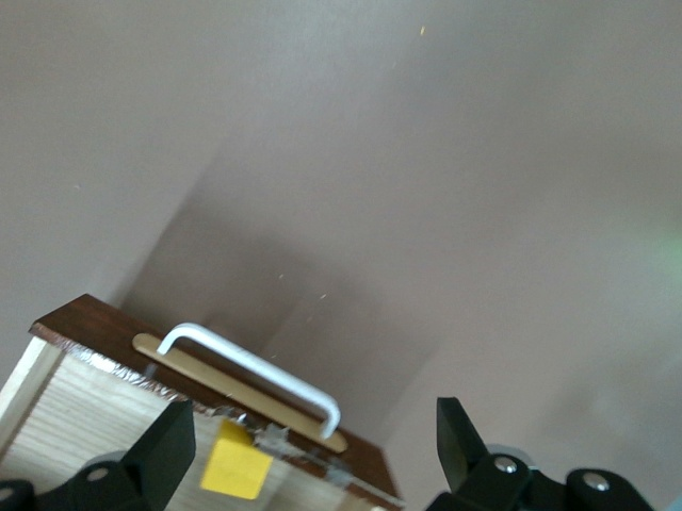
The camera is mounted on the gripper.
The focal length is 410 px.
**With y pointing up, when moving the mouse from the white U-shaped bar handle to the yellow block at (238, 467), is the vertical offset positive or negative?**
Negative

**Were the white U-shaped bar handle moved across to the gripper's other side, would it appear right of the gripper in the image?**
Yes

